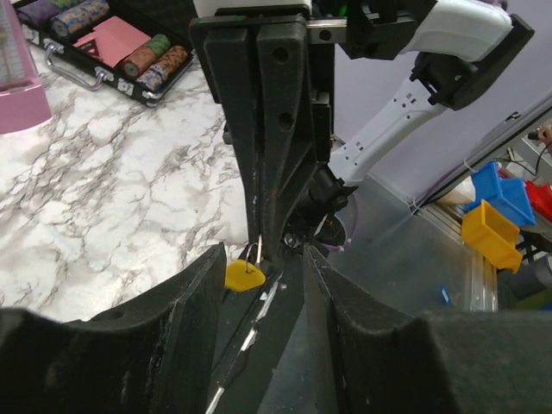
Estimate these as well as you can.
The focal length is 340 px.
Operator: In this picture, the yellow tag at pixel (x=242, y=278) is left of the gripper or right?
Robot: left
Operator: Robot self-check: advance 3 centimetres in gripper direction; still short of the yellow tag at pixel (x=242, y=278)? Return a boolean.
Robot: False
